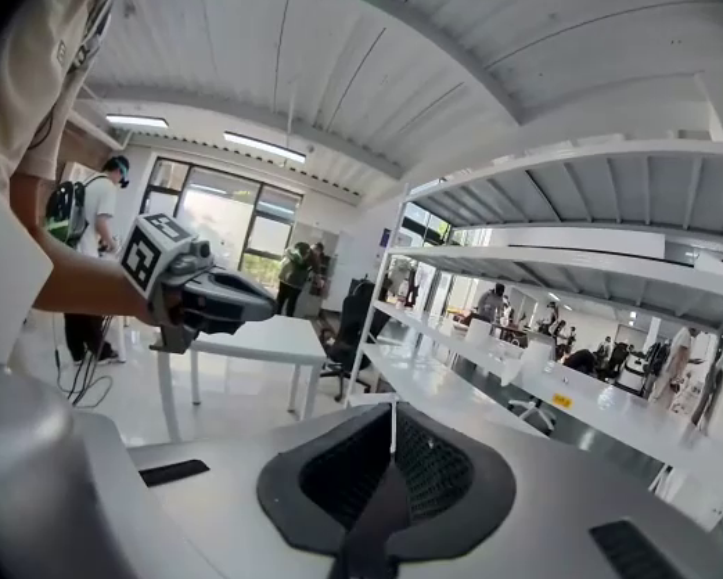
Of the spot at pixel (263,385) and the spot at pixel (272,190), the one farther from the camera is the spot at pixel (272,190).
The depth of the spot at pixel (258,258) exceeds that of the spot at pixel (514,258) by 3.96 meters.
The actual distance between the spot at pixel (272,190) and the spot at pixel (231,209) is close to 0.97 meters.
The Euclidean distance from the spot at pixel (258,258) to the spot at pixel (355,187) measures 2.64 meters.
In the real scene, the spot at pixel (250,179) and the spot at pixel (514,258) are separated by 5.26 meters, point to point.
